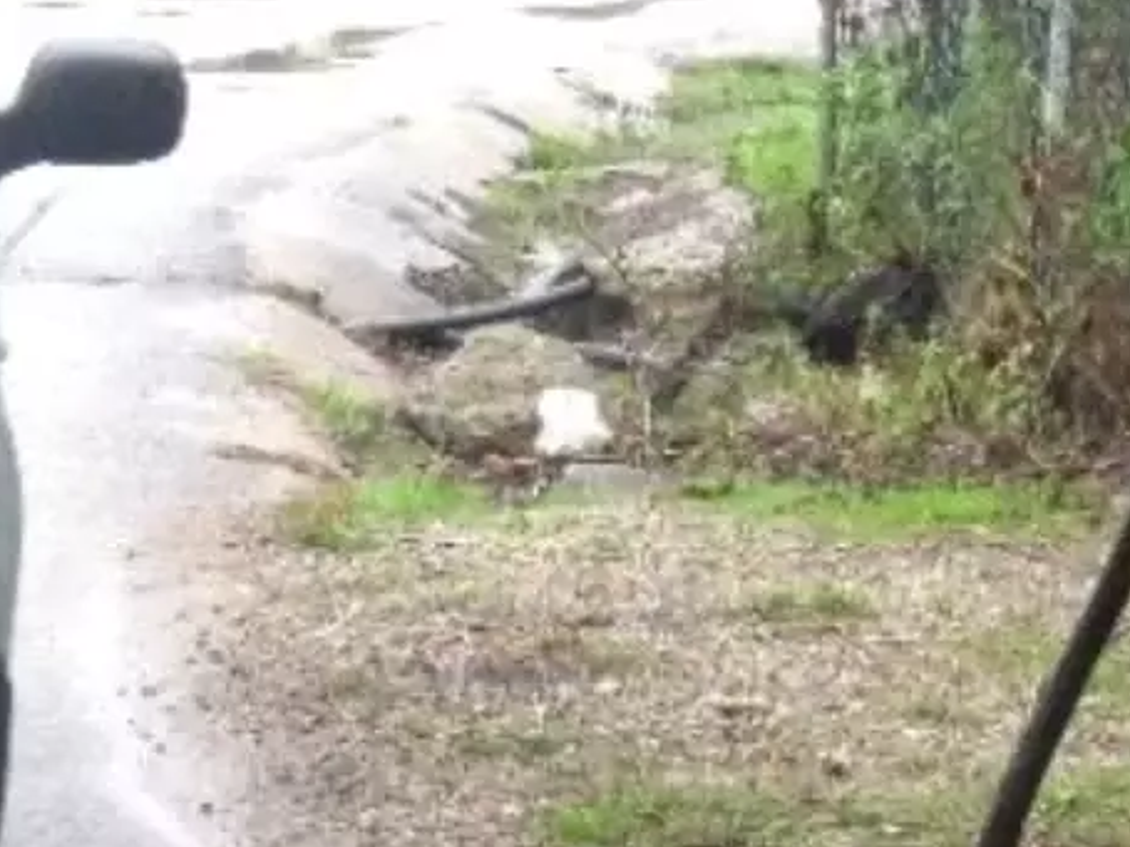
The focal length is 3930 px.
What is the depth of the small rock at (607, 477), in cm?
1021.1
